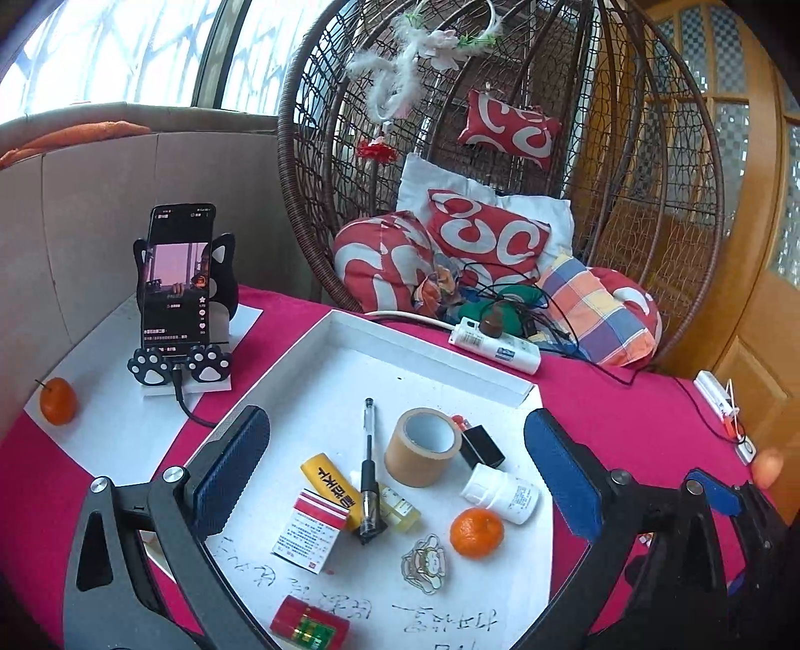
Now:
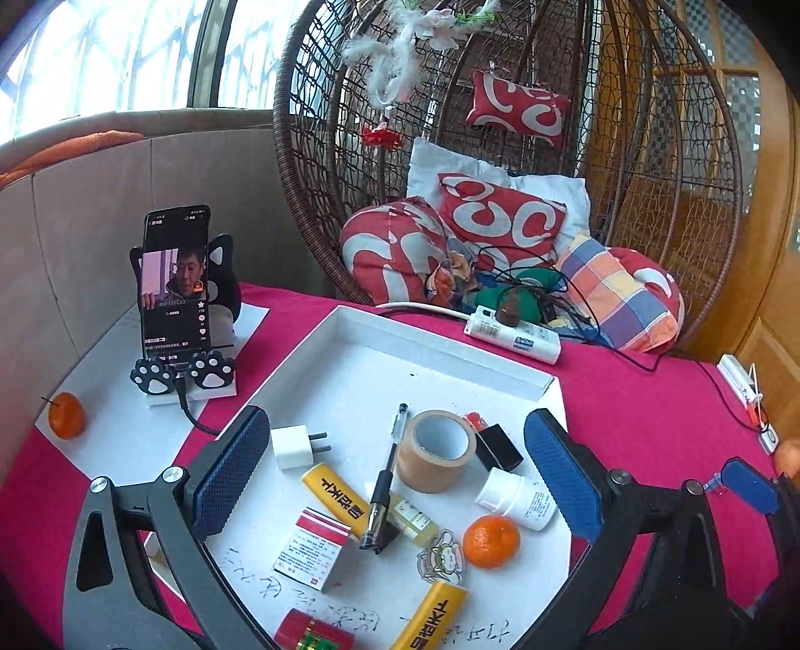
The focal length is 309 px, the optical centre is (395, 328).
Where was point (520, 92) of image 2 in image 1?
[513, 114]
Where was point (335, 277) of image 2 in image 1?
[327, 284]
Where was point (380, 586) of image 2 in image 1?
[372, 574]
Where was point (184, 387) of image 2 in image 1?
[180, 379]
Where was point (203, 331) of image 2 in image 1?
[202, 326]
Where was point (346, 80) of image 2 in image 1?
[347, 93]
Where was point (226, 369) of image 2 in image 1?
[224, 363]
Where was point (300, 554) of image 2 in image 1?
[298, 538]
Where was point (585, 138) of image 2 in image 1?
[573, 161]
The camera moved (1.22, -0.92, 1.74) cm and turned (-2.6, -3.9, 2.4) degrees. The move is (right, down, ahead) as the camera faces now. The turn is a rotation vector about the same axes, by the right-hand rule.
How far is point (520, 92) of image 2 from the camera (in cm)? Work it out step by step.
Match in image 1: (513, 114)
Lens distortion: too large to triangulate
Depth ~ 64.8 cm
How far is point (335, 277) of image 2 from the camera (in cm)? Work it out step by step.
Match in image 1: (327, 284)
Lens distortion: small
Without the rotation = (327, 284) rotated by (2.6, 3.9, -2.4) degrees = (346, 273)
Disparity in x = 346 - 335 = 11 px
Pixels from centre = 346 - 395 = -49 px
Depth = (focal length * move right - pixels from centre * move ahead) / disparity = (309 * 1.22 - (-49) * 1.74) / 11 = (376.98 - (-85.26)) / 11 = 462.24 / 11 = 42.0 cm
